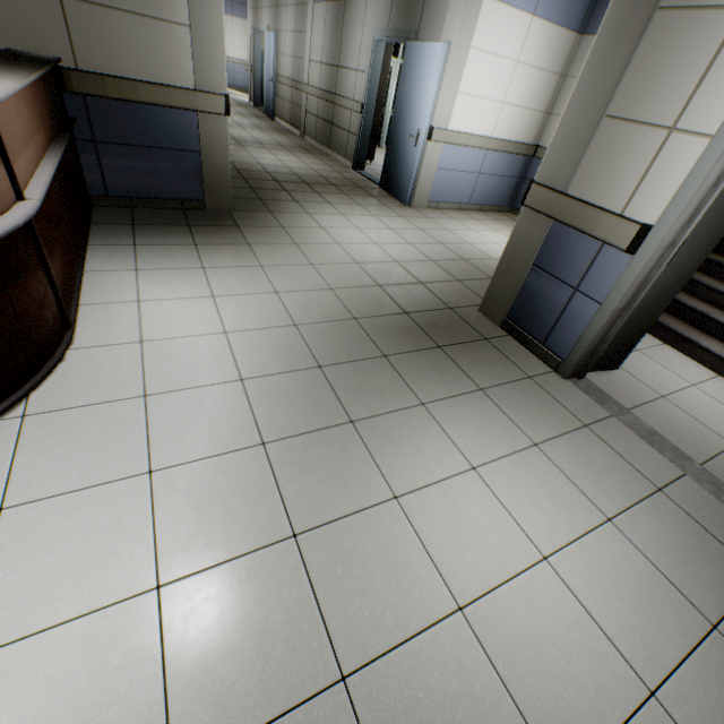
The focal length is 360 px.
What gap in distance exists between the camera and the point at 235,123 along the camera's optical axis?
9438mm

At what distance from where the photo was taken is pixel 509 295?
311cm

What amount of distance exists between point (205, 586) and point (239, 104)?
15.7m

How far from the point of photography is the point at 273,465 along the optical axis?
5.73 ft

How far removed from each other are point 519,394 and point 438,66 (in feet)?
15.5

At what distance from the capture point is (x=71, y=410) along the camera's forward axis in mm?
1788

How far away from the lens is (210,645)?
1.18 meters

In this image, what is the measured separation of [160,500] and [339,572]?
0.81 meters

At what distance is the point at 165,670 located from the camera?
112cm

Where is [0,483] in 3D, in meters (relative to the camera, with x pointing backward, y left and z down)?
(-1.46, 1.46, 0.49)

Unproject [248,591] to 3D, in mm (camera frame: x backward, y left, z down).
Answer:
(-1322, 415, 837)

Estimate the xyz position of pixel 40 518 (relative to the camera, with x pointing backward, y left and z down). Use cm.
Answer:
(-139, 123, 60)

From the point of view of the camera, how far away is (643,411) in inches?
104

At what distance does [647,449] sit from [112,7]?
5.28 m

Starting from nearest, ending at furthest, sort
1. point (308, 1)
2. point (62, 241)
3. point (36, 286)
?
point (36, 286)
point (62, 241)
point (308, 1)

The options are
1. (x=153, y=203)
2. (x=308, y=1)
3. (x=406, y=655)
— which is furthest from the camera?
(x=308, y=1)

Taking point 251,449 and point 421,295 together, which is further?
point 421,295

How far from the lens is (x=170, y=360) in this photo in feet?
7.16

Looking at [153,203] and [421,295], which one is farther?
[153,203]

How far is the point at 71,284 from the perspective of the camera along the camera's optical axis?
2.44 metres

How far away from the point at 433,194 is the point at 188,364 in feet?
17.4

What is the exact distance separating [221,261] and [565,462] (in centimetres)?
311

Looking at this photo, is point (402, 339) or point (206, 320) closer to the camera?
point (206, 320)
